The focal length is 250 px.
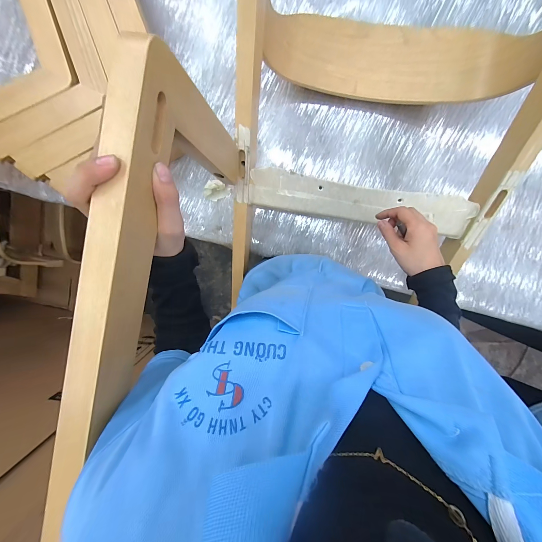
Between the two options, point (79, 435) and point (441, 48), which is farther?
point (441, 48)

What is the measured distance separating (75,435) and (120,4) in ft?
2.323

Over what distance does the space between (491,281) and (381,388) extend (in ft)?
2.241

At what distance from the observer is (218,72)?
0.581 metres

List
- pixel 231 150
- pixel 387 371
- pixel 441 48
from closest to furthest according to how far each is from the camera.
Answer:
pixel 387 371 → pixel 231 150 → pixel 441 48

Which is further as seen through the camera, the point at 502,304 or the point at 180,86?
the point at 502,304

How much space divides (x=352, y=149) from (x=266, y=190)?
0.256 meters

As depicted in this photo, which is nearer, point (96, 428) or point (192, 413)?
point (192, 413)

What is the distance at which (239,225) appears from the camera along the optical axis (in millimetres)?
554

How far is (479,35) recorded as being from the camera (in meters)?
0.471

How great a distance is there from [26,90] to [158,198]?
27.77 inches

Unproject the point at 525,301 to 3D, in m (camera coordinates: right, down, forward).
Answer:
(0.663, 0.078, 0.640)

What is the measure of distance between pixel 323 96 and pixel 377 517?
0.705 metres

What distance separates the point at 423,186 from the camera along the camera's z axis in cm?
60.3

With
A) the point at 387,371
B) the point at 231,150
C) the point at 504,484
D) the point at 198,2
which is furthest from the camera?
the point at 198,2

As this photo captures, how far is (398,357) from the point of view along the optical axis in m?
0.183

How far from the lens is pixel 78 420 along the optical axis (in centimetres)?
19.4

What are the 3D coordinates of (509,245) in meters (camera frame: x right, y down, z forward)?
(0.593, -0.062, 0.613)

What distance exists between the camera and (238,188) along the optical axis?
0.508 metres

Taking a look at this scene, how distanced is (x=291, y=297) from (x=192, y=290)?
0.536 feet

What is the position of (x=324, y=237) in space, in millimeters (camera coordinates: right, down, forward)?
(140, -87, 637)

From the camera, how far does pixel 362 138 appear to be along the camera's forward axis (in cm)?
59.1

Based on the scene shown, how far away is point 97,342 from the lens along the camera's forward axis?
188 millimetres
